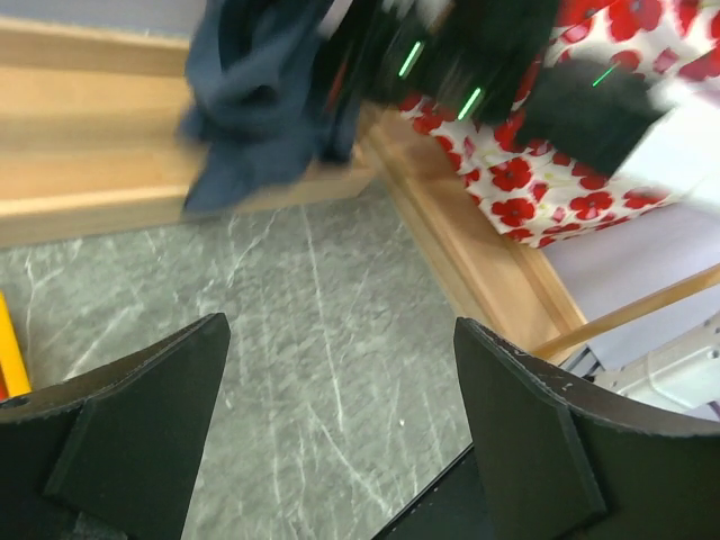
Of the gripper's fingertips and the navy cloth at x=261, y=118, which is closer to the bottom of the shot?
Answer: the gripper's fingertips
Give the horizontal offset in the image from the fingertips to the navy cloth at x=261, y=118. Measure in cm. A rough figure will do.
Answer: 8 left
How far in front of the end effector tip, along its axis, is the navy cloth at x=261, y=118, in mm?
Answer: 256
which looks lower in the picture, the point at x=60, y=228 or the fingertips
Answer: the fingertips
